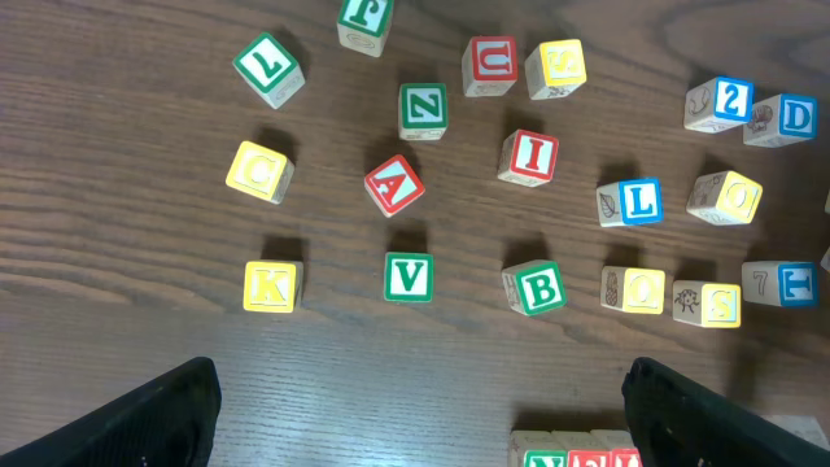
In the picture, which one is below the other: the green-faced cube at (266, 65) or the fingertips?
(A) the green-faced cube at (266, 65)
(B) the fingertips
B
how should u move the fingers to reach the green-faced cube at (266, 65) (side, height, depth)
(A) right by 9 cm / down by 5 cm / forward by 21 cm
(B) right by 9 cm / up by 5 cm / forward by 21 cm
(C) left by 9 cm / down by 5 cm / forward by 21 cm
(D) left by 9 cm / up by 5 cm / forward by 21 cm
D
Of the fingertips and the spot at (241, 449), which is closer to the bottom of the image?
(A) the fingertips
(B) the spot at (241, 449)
B
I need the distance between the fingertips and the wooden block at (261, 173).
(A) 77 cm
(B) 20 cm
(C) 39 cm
B
